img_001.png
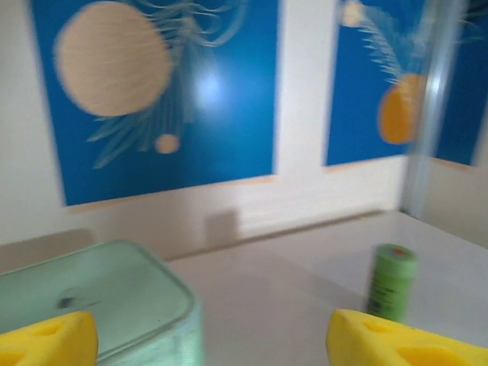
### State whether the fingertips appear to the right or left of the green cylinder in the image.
left

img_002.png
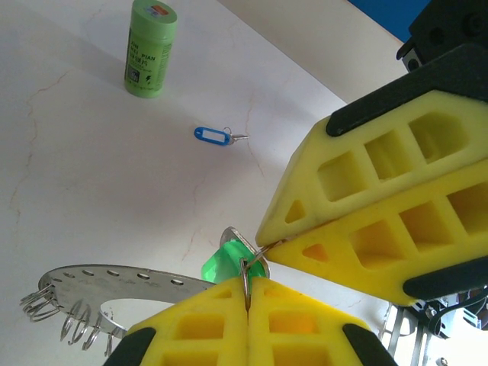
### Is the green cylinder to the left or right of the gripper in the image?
left

